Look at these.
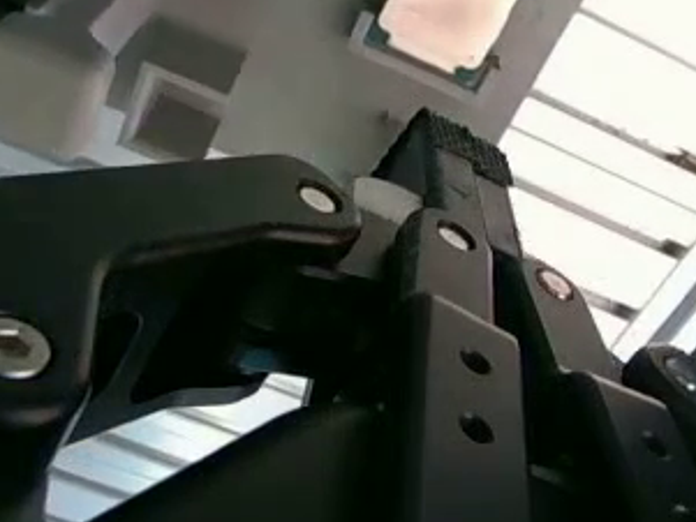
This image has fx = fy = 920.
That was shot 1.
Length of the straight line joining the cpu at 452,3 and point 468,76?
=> roughly 3.2 cm
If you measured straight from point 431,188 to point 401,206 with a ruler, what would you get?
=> roughly 0.8 cm
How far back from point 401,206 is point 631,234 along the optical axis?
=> roughly 26.3 cm
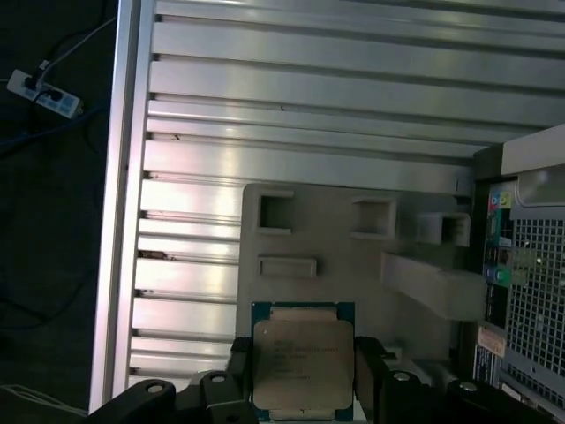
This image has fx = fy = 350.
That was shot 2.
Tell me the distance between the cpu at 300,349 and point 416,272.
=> roughly 15.0 cm
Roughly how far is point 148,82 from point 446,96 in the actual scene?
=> roughly 30.0 cm
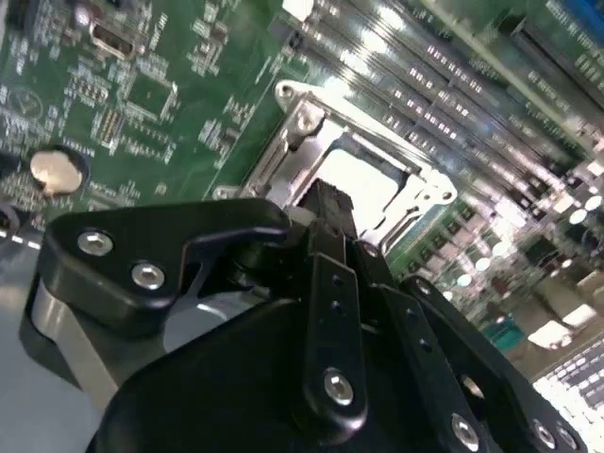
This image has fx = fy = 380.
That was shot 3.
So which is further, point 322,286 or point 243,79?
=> point 243,79
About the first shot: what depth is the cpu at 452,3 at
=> roughly 32.5 cm
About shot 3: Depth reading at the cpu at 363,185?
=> roughly 17.2 cm
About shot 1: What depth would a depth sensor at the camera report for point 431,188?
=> roughly 14.3 cm
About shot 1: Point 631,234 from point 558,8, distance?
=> roughly 11.5 cm
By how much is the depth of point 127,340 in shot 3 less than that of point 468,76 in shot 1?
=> 27.5 cm
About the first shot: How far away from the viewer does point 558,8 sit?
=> roughly 33.7 cm
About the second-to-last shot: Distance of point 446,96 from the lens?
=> roughly 35.3 cm
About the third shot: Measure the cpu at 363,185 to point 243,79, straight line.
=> roughly 6.9 cm
